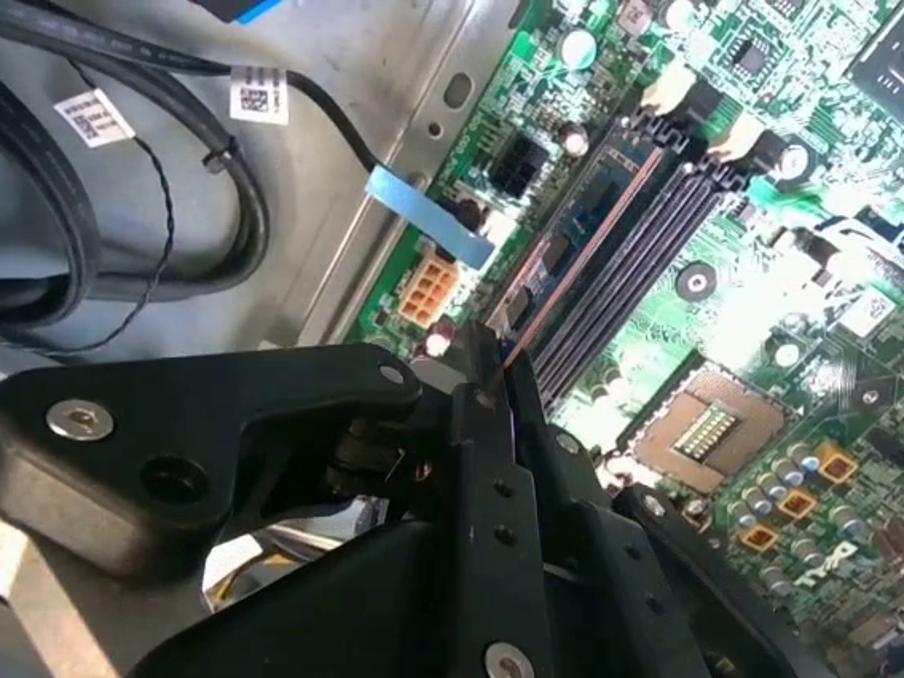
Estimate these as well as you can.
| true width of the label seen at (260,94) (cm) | 1.3 |
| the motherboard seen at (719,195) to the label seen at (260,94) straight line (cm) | 11.8 |
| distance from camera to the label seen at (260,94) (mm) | 148 |
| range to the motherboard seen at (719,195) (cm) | 16.4 |
